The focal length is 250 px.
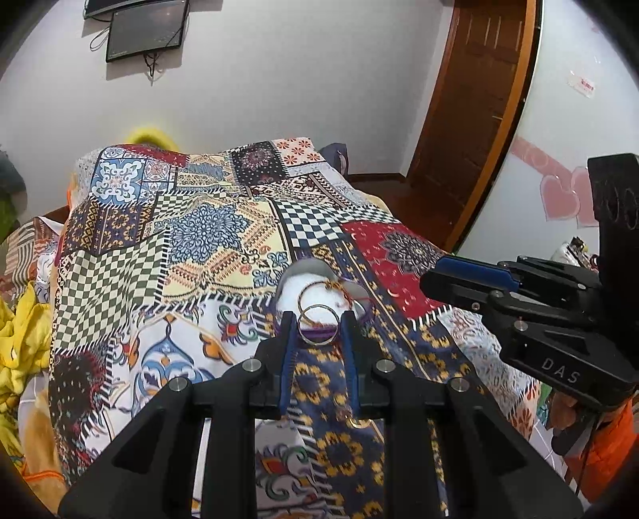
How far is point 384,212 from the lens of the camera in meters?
0.499

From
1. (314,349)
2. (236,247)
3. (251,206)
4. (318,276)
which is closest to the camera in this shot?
(314,349)

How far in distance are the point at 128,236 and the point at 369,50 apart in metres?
1.702

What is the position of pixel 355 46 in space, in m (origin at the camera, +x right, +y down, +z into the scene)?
(0.223, -1.337, 1.122)

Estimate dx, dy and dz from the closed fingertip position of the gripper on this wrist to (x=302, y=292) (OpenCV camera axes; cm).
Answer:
(-1.9, 0.2, 12.7)

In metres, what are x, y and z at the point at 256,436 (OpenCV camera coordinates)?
(-0.044, 0.124, 0.133)

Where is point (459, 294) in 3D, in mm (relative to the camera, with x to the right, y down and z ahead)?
(74, 20, 114)

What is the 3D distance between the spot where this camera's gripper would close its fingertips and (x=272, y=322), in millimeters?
117

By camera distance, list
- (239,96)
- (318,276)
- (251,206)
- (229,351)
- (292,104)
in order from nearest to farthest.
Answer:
(229,351), (318,276), (251,206), (239,96), (292,104)

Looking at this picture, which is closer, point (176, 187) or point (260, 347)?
point (260, 347)

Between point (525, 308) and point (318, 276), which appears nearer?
point (525, 308)

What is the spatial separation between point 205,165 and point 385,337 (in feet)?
2.130

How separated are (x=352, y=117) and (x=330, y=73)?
380mm

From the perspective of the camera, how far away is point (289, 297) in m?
0.250

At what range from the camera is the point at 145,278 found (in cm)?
23.8

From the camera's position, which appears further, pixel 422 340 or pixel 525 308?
pixel 422 340

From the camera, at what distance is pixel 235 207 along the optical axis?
1.163ft

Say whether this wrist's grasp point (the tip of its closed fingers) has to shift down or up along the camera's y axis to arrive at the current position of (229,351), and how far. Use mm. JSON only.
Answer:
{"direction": "down", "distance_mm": 50}

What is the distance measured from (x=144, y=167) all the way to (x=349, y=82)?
1413mm

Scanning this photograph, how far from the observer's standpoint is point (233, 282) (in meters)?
0.265

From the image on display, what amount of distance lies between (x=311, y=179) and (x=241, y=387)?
62.2 centimetres

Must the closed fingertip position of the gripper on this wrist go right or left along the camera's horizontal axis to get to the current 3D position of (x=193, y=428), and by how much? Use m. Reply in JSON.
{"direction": "left", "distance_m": 0.040}

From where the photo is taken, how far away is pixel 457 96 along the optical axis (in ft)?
4.404

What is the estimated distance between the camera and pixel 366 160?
185.7 centimetres

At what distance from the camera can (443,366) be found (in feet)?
0.689

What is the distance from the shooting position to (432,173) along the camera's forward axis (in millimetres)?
1780

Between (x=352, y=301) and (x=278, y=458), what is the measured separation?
0.164m
